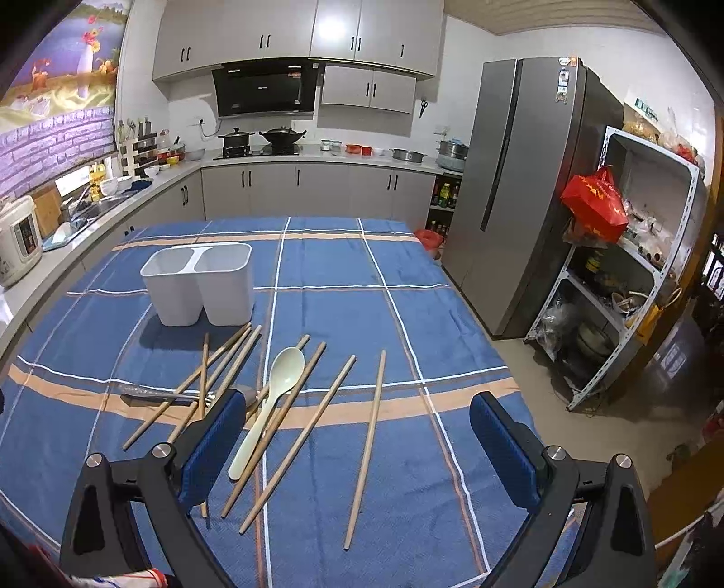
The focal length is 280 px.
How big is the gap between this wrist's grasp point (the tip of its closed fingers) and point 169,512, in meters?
0.100

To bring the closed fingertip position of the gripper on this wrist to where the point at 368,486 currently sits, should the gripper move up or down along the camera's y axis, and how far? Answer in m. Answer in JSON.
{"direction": "down", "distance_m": 0.120}

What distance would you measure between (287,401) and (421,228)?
7.894 ft

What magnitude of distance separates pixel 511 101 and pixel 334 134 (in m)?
1.648

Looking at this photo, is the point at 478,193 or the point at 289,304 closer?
the point at 289,304

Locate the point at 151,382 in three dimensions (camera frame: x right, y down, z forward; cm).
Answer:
(-24.7, 8.4, 26.0)

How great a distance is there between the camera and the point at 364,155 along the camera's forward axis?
2180mm

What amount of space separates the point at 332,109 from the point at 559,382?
9.238 feet

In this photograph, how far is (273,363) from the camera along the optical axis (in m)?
0.293

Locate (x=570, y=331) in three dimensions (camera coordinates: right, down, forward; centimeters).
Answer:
(129.6, 11.3, 132.5)

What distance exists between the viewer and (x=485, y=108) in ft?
4.363

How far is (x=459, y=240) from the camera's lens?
1.915m

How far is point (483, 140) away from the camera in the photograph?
1.452m

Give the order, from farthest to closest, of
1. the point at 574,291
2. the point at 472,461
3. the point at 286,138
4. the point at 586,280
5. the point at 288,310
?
the point at 286,138, the point at 574,291, the point at 586,280, the point at 288,310, the point at 472,461

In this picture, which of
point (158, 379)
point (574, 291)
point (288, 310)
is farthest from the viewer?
point (574, 291)

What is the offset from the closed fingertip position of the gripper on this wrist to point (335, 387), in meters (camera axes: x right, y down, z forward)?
(-0.025, 0.045, 0.168)

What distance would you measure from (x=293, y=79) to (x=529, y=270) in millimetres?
2267

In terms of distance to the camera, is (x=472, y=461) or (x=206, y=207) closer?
(x=472, y=461)

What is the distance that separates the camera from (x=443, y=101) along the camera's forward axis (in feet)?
6.874

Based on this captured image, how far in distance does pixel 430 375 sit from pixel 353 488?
0.552 ft

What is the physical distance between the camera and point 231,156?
1908 mm

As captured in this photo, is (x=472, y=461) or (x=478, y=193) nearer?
(x=472, y=461)

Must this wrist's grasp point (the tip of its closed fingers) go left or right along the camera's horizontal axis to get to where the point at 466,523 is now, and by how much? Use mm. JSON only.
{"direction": "right", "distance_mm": 99}

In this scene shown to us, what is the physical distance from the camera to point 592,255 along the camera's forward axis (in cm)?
113.0

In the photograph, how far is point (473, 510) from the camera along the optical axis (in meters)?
0.195

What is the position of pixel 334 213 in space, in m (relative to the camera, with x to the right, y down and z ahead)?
(-0.188, -0.830, 2.215)

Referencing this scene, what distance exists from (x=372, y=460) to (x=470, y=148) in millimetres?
2044
